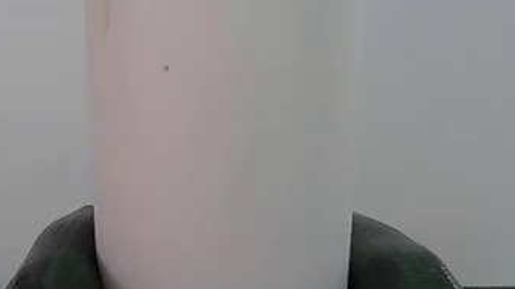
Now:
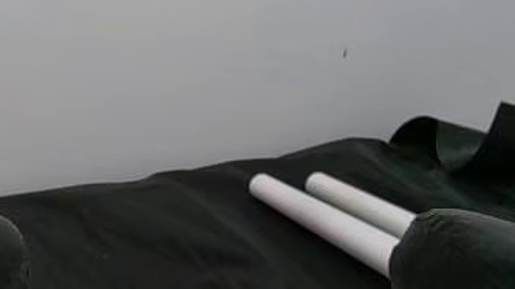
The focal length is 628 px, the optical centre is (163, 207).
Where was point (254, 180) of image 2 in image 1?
out of view
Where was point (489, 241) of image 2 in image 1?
on the gripper
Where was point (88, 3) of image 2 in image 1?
out of view
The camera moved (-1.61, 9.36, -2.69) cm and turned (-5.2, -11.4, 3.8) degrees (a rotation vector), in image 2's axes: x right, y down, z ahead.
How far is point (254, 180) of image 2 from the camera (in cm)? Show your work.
Match in image 1: out of view, so can't triangulate
Depth ≈ 70.3 cm
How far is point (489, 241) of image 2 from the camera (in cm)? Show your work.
Match in image 1: it moves with the camera, so can't triangulate
Depth ≈ 8.0 cm
